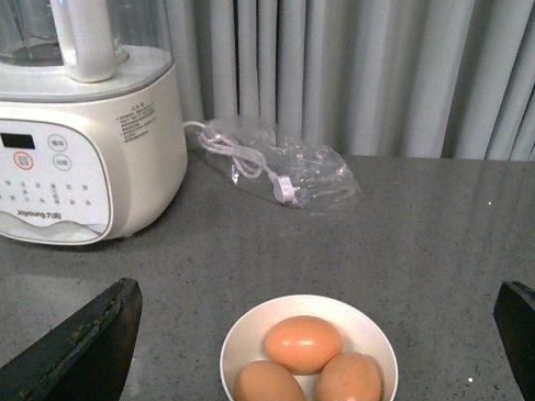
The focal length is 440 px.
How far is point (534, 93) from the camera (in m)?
0.622
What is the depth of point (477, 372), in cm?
33.8
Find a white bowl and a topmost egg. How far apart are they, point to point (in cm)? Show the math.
White bowl: at (368, 335), depth: about 31.6 cm
Topmost egg: at (302, 343), depth: about 30.8 cm
Difference across the image: about 4.8 cm
Depth difference = 31.6 - 30.8 = 0.8 cm
Straight-line distance = sqrt(difference across the image^2 + depth difference^2) = sqrt(4.8^2 + 0.8^2) = 4.9 cm
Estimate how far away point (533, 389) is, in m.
0.087
